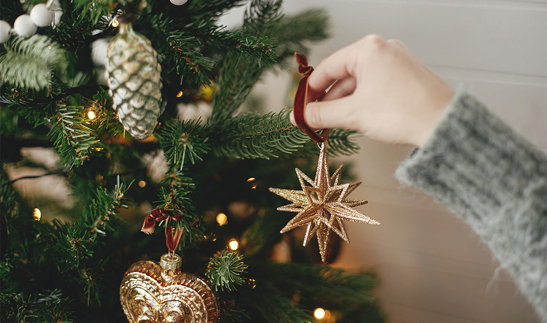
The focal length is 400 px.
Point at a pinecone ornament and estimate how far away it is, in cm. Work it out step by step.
Pixel: (134, 81)
Opposite edges: (125, 23), (142, 138)
Size in pixels = √((142 - 125)² + (138 - 23)²) = 116 px
Real size ≈ 8.2 cm
Depth = focal length × real size / size in pixels = 400 × 8.2 / 116 = 28.3 cm
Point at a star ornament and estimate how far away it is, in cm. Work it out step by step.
Pixel: (322, 205)
Opposite edges: (321, 144), (324, 261)
Size in pixels = √((324 - 321)² + (261 - 144)²) = 117 px
Real size ≈ 10.8 cm
Depth = focal length × real size / size in pixels = 400 × 10.8 / 117 = 36.9 cm
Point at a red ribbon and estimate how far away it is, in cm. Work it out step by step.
Pixel: (303, 99)
Opposite edges: (297, 52), (312, 140)
Size in pixels = √((312 - 297)² + (140 - 52)²) = 89 px
Real size ≈ 7.7 cm
Depth = focal length × real size / size in pixels = 400 × 7.7 / 89 = 34.6 cm
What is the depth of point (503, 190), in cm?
25.9
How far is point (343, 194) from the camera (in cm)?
36.7
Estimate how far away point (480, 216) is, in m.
0.271
